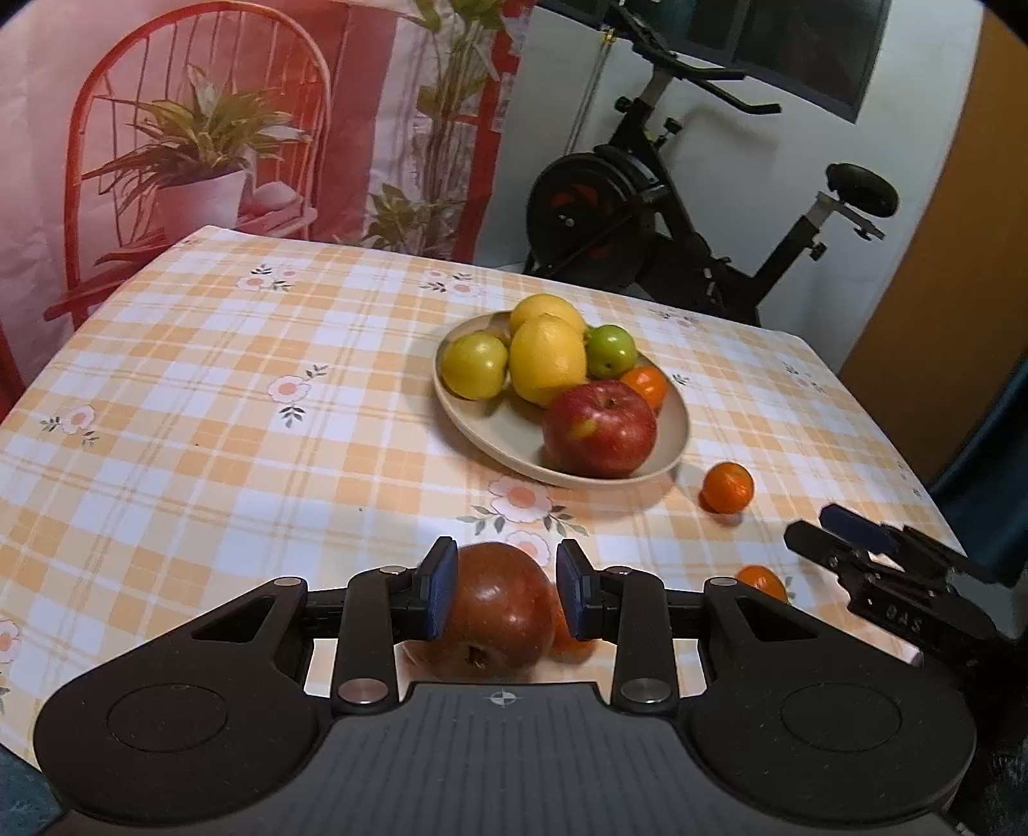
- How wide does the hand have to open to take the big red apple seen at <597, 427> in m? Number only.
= 0.068
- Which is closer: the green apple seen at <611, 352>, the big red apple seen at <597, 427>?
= big red apple
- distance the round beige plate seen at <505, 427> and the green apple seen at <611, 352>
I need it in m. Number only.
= 0.113
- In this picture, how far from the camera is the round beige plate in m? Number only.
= 0.326
